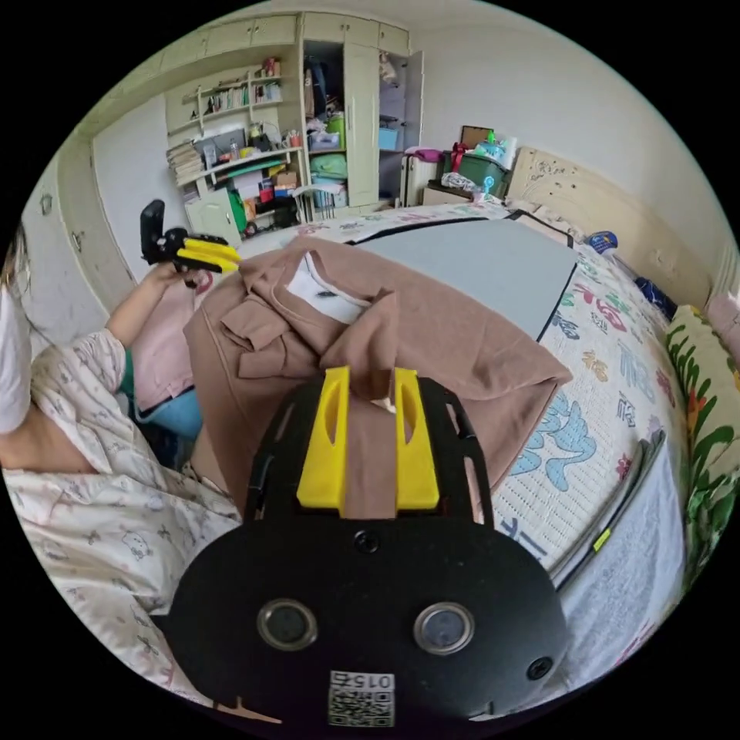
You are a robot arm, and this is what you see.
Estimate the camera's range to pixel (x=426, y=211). 110.1 centimetres
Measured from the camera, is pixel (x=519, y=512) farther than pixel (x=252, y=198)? no
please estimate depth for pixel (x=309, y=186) 195.7 centimetres
